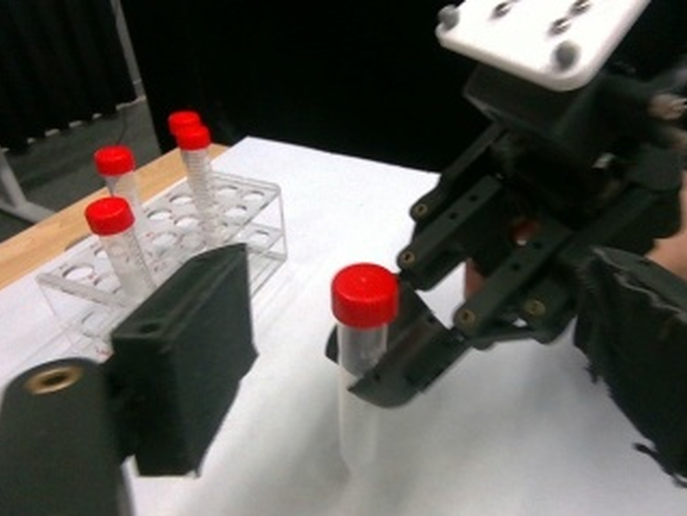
The distance from the camera to the spot at pixel (329, 443) is 27 cm.
The spot at pixel (477, 162) sits 19 cm from the camera.
The tube near (363, 323) sits 15 cm from the camera.
From the look of it, the spot at pixel (106, 158) is 29 cm from the camera.
The depth of the spot at pixel (18, 198) is 162 cm.
The distance from the tube near (363, 323) to the spot at pixel (18, 198) is 185 cm.
Seen from the camera, the spot at pixel (675, 190) lies at a depth of 14 cm.
The z-distance from the camera to the spot at pixel (514, 330) is 15 cm.
